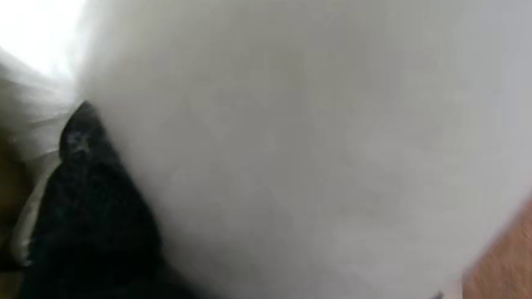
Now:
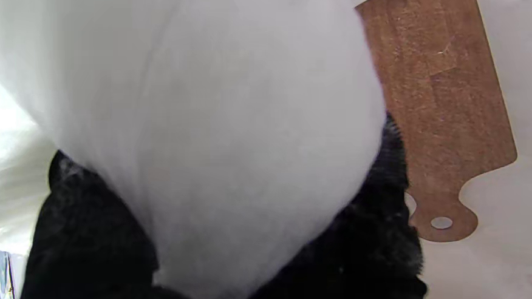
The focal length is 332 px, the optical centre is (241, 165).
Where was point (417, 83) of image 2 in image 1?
out of view
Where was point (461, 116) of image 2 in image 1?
out of view
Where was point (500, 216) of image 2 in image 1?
out of view
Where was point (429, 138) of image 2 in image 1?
out of view
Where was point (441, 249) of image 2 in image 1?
out of view
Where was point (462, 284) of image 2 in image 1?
out of view
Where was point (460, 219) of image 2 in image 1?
out of view
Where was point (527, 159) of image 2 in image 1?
out of view
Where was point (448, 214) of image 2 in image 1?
out of view
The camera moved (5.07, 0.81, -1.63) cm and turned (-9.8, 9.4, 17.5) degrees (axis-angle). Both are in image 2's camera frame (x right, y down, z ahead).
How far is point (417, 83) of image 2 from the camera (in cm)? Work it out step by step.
In image 1: out of view, so can't triangulate
Depth ≈ 37.8 cm
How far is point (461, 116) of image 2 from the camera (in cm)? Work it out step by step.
In image 1: out of view, so can't triangulate
Depth ≈ 35.0 cm
